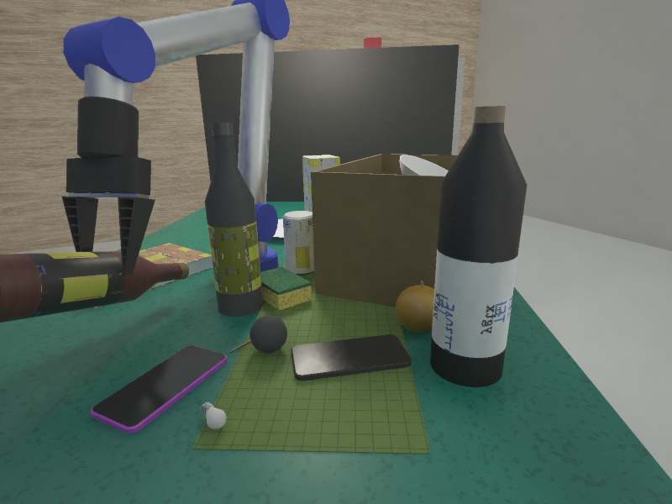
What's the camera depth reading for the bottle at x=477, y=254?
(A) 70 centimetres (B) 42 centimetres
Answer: B
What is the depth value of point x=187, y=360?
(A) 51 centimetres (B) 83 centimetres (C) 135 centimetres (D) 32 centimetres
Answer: A
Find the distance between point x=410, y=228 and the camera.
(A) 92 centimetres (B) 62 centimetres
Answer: B
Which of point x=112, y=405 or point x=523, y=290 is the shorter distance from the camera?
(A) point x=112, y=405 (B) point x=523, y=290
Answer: A
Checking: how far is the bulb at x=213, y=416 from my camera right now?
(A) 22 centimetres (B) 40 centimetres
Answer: B
